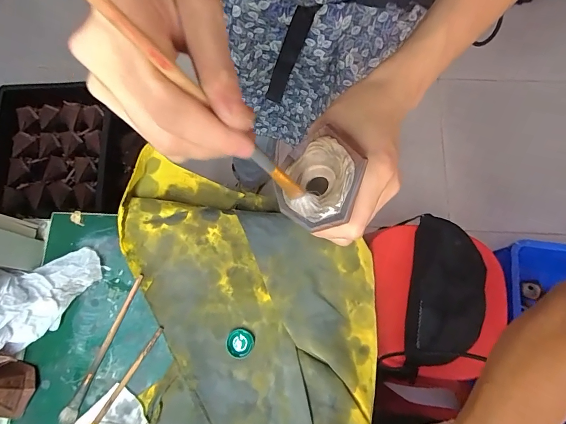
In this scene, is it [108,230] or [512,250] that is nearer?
[108,230]

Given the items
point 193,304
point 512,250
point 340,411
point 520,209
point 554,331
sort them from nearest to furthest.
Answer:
1. point 554,331
2. point 340,411
3. point 193,304
4. point 512,250
5. point 520,209

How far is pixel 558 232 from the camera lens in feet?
4.080

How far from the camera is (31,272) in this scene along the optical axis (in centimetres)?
42.0

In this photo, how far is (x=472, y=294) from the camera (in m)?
0.642

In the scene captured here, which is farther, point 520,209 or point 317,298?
point 520,209

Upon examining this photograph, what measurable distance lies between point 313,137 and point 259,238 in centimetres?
23.7

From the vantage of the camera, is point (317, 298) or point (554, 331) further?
point (317, 298)

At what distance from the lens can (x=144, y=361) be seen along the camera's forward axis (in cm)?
41.8

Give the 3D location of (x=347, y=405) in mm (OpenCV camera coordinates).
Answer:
(71, 212, 387)

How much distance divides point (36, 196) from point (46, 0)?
1059mm

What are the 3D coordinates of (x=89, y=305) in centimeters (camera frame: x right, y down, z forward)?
(-24.1, 11.7, 43.7)

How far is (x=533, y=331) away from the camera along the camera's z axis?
0.291m

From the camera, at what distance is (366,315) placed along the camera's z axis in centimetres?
43.8

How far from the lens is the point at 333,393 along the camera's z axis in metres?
0.395

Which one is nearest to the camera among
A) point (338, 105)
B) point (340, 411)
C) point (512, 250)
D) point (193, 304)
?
point (338, 105)

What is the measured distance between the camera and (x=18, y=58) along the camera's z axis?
1.370m

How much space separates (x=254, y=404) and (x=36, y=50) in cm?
163.2

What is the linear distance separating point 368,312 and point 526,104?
138.8 centimetres

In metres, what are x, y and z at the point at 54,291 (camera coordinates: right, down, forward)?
(-0.277, 0.096, 0.422)

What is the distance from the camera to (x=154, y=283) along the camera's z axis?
1.455 feet

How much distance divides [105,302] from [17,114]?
77.3cm

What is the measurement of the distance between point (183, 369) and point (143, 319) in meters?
0.081
